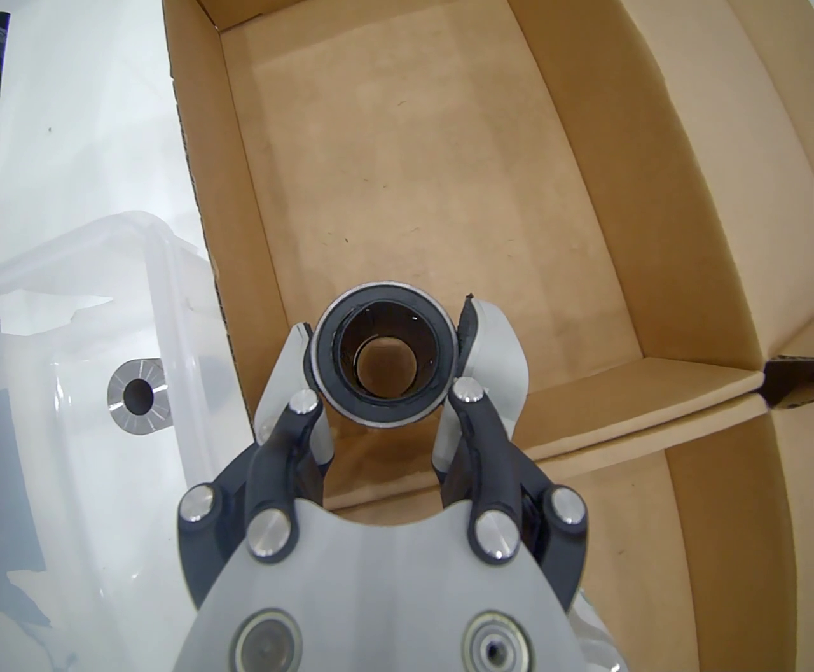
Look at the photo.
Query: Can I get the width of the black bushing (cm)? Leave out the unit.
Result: 5.2
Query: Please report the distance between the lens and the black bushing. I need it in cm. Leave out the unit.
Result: 10.5
